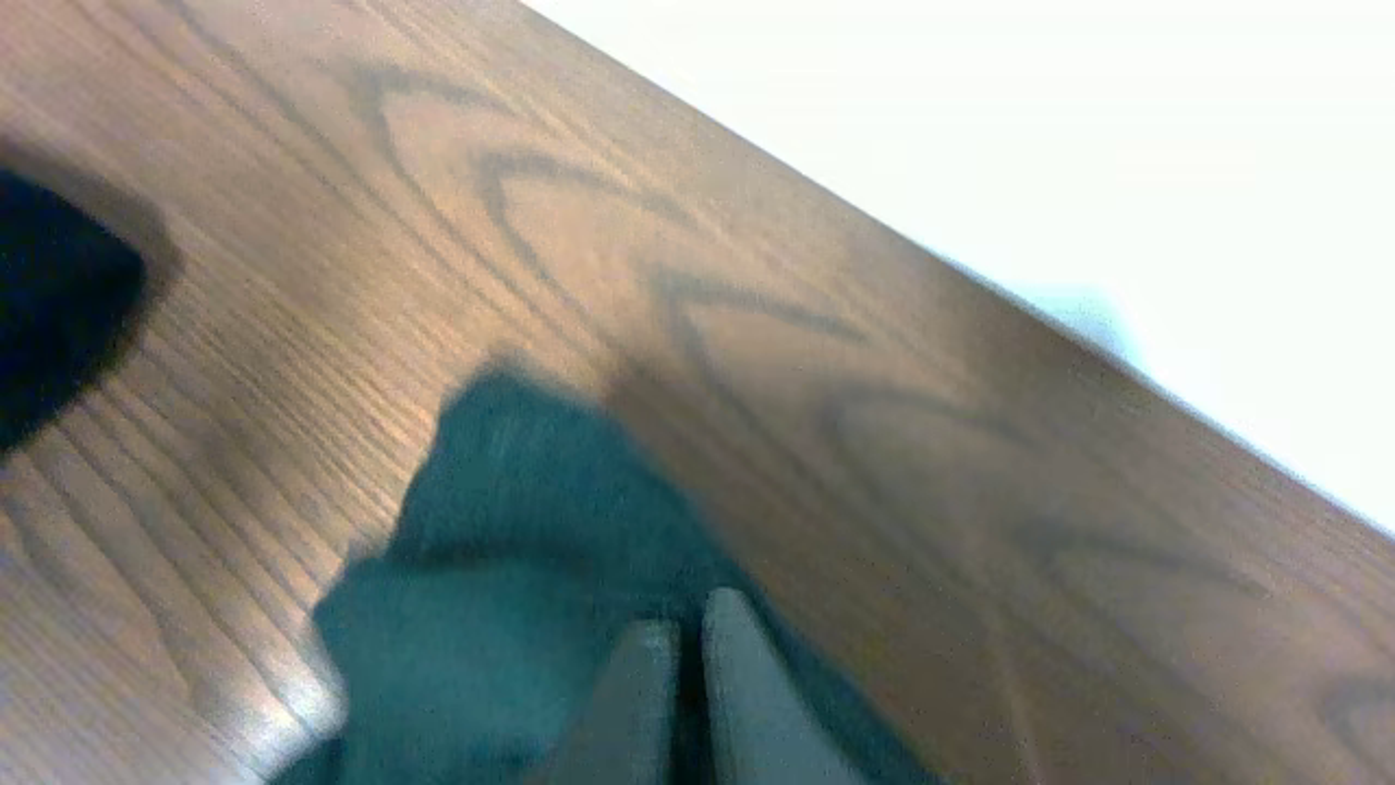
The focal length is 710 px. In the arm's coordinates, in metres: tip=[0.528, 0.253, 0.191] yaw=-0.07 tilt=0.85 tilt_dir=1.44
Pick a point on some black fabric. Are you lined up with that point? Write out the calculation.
Black fabric: at (70, 269)
Going straight down, the gripper lands at: (657, 684)
Gap right in the picture: about -0.241 m
Gap up in the picture: about 0.152 m
Picture right, in the arm's axes = (cos(yaw), sin(yaw)) = (cos(-0.07), sin(-0.07)) = (0.998, -0.070)
Picture up, in the arm's axes = (-sin(yaw), cos(yaw)) = (0.070, 0.998)
Move = gap right * picture right + gap up * picture up = -0.241 * (0.998, -0.070) + 0.152 * (0.070, 0.998) = (-0.230, 0.169) m
New position = tip + move = (0.528, 0.253) + (-0.230, 0.169) = (0.298, 0.422) m
Distance to move = sqrt((-0.230)^2 + 0.169^2) = 0.285 m
Lined up (within 0.02 m)? 0.285 >= 0.02, so no
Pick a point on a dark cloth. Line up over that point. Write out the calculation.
Dark cloth: at (550, 546)
Going straight down, the gripper lands at: (657, 684)
Gap right in the picture: about -0.045 m
Gap up in the picture: about 0.052 m
Picture right, in the arm's axes = (cos(yaw), sin(yaw)) = (cos(-0.07), sin(-0.07)) = (0.998, -0.070)
Picture up, in the arm's axes = (-sin(yaw), cos(yaw)) = (0.070, 0.998)
Move = gap right * picture right + gap up * picture up = -0.045 * (0.998, -0.070) + 0.052 * (0.070, 0.998) = (-0.041, 0.055) m
New position = tip + move = (0.528, 0.253) + (-0.041, 0.055) = (0.487, 0.308) m
Distance to move = sqrt((-0.041)^2 + 0.055^2) = 0.069 m
Lined up to begin with (within 0.02 m)? 0.069 >= 0.02, so no
